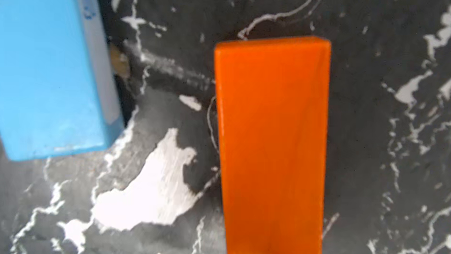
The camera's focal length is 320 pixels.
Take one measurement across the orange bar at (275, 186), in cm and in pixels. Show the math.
Real size ≈ 2.8 cm
Edge pixels: (222, 190), (324, 184)
Size in pixels = √((324 - 222)² + (190 - 184)²) = 102 px
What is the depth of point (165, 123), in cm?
9.8
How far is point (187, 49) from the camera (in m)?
0.091
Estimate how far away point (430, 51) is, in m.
0.094
